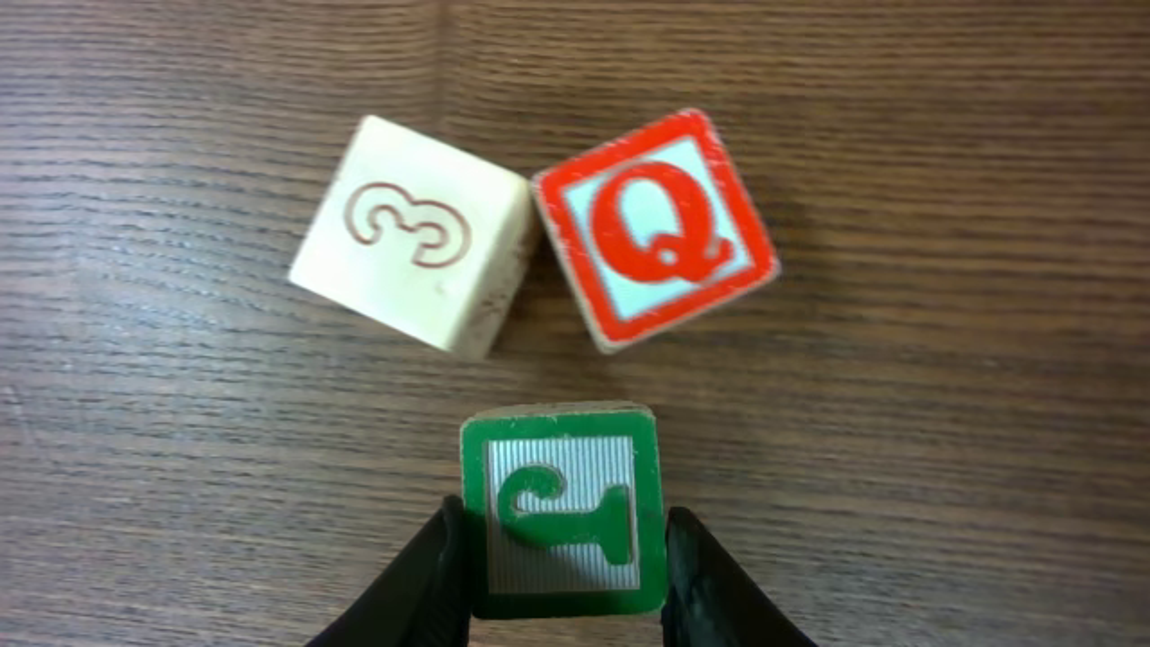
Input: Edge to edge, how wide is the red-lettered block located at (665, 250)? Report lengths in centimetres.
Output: Approx. 3.0 centimetres.
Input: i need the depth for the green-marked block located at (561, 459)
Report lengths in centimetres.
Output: Approx. 8.8 centimetres.
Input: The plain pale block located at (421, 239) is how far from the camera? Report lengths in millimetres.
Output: Approx. 91 millimetres.
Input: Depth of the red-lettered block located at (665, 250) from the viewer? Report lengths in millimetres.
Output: Approx. 90 millimetres.
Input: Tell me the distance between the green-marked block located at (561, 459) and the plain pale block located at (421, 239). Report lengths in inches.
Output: Approx. 1.6 inches.
